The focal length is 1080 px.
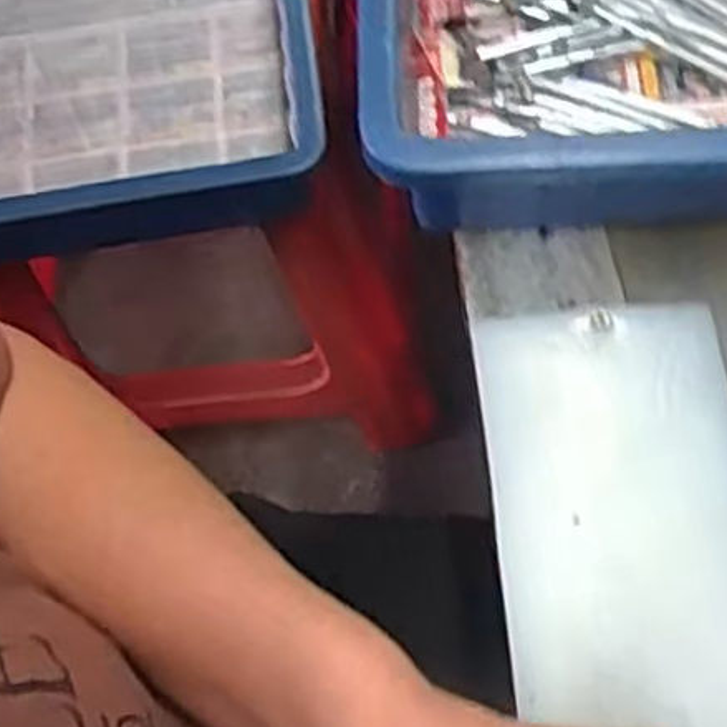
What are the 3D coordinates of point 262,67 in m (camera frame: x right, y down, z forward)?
(-0.061, -0.182, 0.660)

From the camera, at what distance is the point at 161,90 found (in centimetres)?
66.4

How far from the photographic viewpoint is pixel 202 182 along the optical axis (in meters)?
0.57

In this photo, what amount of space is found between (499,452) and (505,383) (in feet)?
0.09

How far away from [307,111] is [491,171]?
0.767ft

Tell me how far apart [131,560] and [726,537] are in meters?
0.20

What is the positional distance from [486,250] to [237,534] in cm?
16.6

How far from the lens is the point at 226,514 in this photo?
340 mm

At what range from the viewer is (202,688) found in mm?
317

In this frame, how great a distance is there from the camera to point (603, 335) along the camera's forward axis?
0.41 m

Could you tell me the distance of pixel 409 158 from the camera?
366 mm

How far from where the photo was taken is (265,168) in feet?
1.85

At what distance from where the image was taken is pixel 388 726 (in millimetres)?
282

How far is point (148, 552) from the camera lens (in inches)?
12.79

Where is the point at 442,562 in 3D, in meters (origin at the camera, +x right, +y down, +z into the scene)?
(0.039, 0.095, 0.524)

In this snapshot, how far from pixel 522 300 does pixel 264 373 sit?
528mm

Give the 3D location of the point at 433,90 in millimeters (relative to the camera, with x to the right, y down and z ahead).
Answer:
(29, -114, 444)

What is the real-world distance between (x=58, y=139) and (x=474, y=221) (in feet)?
1.10
